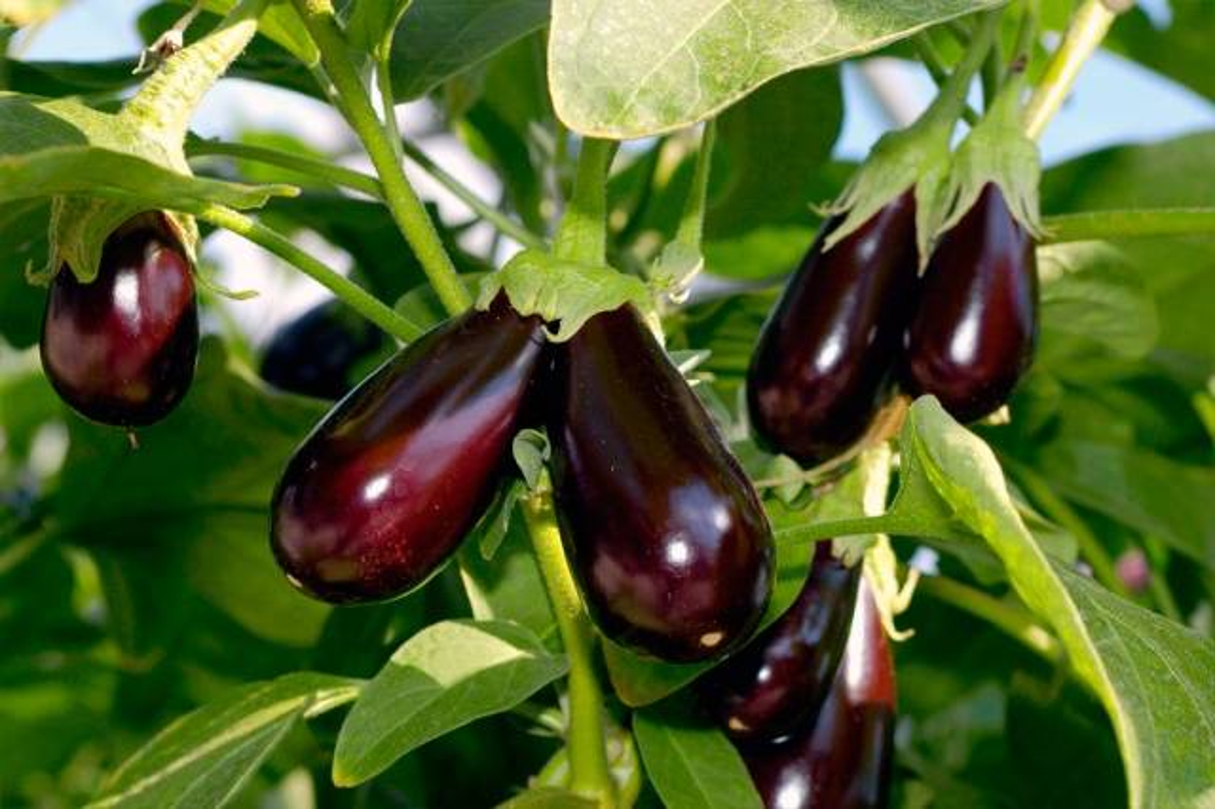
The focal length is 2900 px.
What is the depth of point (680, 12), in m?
1.02
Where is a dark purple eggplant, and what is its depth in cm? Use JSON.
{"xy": [652, 500], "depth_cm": 102.0}
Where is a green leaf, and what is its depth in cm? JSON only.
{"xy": [439, 692], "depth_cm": 112.0}
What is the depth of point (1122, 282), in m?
1.47
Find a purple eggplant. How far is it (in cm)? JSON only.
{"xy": [405, 460], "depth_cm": 103.7}
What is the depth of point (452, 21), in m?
1.31
